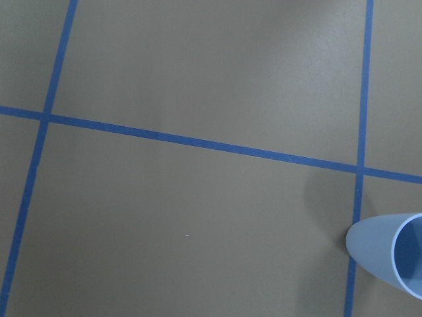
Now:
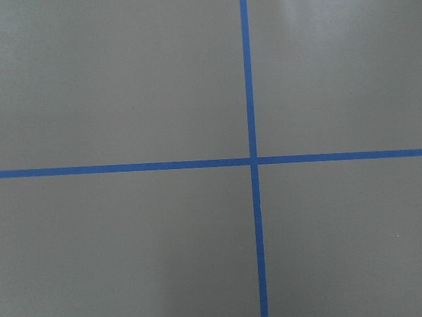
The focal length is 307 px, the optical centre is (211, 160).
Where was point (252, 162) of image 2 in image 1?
[43, 118]
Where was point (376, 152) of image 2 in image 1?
[187, 138]
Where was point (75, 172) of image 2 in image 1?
out of view
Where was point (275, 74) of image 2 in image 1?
[98, 31]
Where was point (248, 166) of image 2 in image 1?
[38, 122]
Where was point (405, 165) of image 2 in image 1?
[216, 159]
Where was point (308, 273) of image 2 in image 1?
[70, 255]
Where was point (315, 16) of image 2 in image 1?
out of view
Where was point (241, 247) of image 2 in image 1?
[1, 208]
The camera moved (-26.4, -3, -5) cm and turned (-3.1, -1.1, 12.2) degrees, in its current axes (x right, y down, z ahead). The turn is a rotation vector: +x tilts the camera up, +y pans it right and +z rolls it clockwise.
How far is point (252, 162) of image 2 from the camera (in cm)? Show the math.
Match in image 1: (43, 118)
Lens distortion: small
Without the rotation = (43, 118) rotated by (3.1, 1.1, -12.2) degrees = (43, 137)
Parallax in x = 43 - 252 = -209 px
Pixels from centre = 43 - 211 = -168 px
Depth = (focal length · move right - pixels from centre · move ahead) / parallax = (307 · (-26.4) - (-168) · (-5)) / (-209) = (-8104.8 - 840) / (-209) = -8944.8 / (-209) = 42.8 cm
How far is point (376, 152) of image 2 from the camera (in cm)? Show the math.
Match in image 1: (187, 138)
Lens distortion: small
Without the rotation = (187, 138) rotated by (3.1, 1.1, -12.2) degrees = (187, 126)
Parallax in x = 187 - 376 = -189 px
Pixels from centre = 187 - 211 = -24 px
Depth = (focal length · move right - pixels from centre · move ahead) / parallax = (307 · (-26.4) - (-24) · (-5)) / (-189) = (-8104.8 - 120) / (-189) = -8224.8 / (-189) = 43.5 cm
